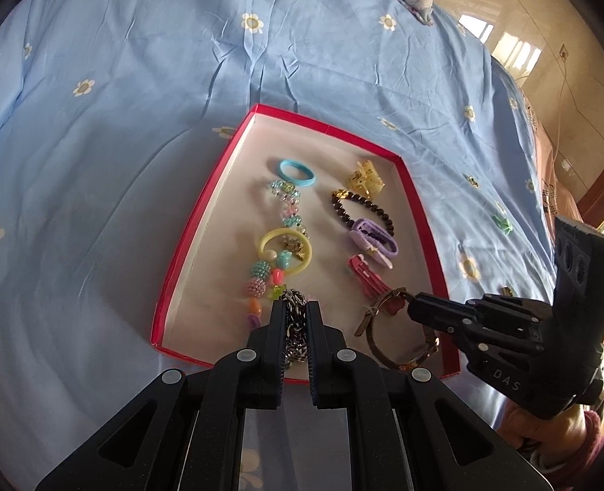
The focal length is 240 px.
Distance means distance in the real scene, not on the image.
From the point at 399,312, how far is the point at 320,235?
0.095 metres

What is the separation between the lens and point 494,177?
533mm

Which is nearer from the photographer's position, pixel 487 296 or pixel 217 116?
pixel 487 296

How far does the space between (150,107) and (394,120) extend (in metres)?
0.446

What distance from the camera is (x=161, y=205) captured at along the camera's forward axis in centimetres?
16.7

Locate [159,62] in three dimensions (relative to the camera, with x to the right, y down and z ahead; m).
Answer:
(-0.242, -0.316, 0.279)

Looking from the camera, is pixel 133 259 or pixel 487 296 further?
pixel 487 296

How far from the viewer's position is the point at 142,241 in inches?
5.77

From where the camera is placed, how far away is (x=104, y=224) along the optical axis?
0.142m

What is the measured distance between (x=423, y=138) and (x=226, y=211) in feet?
1.473

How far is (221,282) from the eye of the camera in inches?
6.14

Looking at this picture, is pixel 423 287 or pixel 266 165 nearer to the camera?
pixel 423 287

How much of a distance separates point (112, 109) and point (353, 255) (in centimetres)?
38.1

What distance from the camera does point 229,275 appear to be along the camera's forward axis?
0.529 ft

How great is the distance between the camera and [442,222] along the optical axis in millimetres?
297

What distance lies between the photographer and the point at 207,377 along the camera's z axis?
0.070 metres

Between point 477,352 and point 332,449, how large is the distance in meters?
0.106

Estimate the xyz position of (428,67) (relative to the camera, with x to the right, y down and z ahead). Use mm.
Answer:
(322, -445, 431)

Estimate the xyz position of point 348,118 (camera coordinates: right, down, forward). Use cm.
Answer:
(7.7, -21.0, 36.1)

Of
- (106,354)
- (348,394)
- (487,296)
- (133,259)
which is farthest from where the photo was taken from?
(487,296)

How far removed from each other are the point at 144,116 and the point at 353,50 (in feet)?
1.395

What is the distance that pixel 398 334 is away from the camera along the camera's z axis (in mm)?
175

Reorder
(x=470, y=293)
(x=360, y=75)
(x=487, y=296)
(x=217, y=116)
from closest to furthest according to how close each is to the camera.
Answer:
(x=487, y=296) → (x=470, y=293) → (x=217, y=116) → (x=360, y=75)
